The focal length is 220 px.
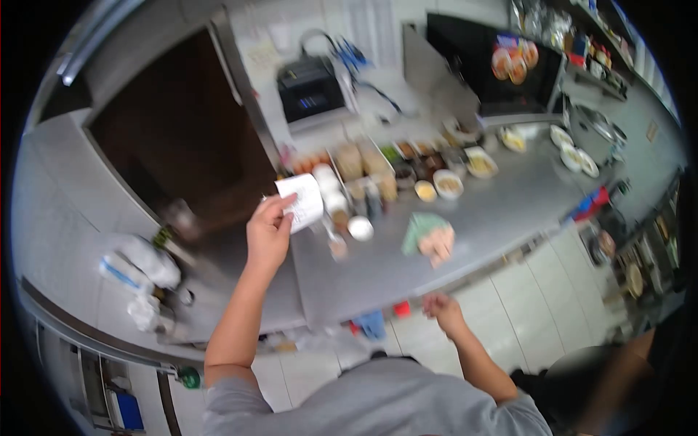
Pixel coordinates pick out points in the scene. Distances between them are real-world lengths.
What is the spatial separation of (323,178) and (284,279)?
0.398 m

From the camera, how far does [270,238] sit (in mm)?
313

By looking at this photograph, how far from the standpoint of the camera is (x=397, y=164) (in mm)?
816

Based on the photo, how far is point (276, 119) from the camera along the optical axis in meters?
0.683

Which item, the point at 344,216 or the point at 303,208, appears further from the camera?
the point at 344,216

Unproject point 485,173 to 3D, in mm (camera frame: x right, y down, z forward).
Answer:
(571, -214, 818)

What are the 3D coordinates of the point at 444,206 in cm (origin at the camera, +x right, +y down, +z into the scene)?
(35.1, -6.4, 80.1)

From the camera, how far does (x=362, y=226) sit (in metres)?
0.747

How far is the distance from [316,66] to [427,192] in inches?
22.92

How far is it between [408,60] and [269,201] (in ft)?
2.251

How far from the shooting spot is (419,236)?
705 mm

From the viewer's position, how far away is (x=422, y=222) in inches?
28.61

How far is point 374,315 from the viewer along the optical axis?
674mm

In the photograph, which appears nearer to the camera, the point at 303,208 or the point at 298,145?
the point at 303,208

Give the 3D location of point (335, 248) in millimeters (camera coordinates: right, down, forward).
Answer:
(-56, 80, 719)

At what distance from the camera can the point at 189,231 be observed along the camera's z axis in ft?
2.858

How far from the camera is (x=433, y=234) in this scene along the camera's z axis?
693 mm

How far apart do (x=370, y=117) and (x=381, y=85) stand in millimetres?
140

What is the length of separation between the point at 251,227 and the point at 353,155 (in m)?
0.472

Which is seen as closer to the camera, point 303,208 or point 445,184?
point 303,208

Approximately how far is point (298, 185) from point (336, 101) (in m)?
0.267
